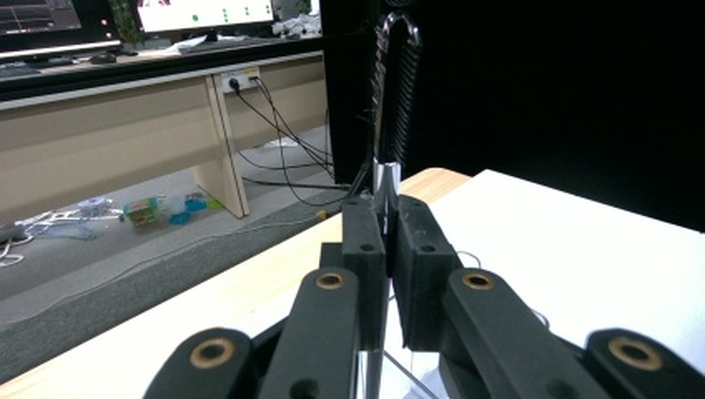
How far into the scene is pixel (481, 278), counting from the camera? [m] Answer in a sentence. Answer: That's 0.072 m.
Looking at this photo, what's the depth of pixel (265, 323)? [m] Answer in a sentence. Answer: Its depth is about 0.313 m.
Is pixel (163, 185) or is pixel (346, 155) the farther one from the camera? Tell me briefly. Answer: Looks like pixel (163, 185).
Depth estimate for pixel (27, 130), please. [m] Answer in a sentence. Answer: That's 1.124 m.
what is distance of pixel (69, 310) to the camera
[m] Answer in a sentence. Answer: That's 1.274 m.
What's the z-distance of pixel (77, 103) from the camera? [m] Tell me briefly. Answer: 1.178 m or so.
